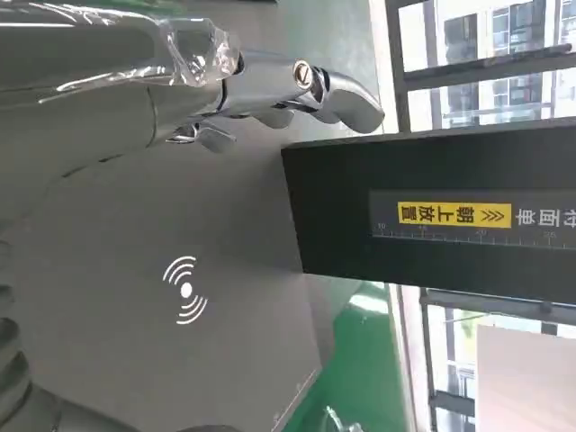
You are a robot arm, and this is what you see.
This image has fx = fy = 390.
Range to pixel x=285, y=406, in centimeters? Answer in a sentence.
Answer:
In camera coordinates, pixel x=285, y=406 has a depth of 45 centimeters.
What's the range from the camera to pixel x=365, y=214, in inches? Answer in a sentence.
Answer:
The depth of pixel x=365, y=214 is 15 inches.
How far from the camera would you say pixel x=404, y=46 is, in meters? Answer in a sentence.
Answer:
The distance from the camera to pixel x=404, y=46 is 2.30 meters.
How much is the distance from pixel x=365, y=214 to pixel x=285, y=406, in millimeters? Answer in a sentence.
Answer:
The distance from pixel x=365, y=214 to pixel x=285, y=406 is 245 millimeters.
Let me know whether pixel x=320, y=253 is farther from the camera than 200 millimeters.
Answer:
yes
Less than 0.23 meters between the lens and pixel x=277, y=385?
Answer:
no
